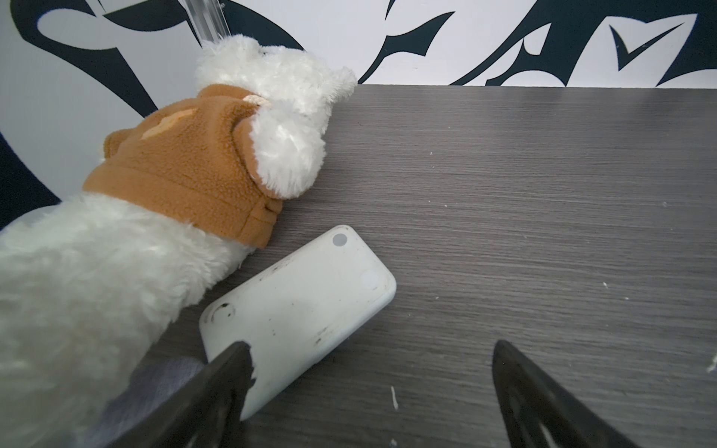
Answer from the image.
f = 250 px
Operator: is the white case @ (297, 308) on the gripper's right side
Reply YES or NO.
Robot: NO
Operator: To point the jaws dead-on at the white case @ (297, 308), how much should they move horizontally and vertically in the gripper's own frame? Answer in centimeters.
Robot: The gripper should go 4.0 cm left and 2.5 cm down.
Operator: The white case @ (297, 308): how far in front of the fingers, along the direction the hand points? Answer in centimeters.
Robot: 4.6 cm from the fingertips.
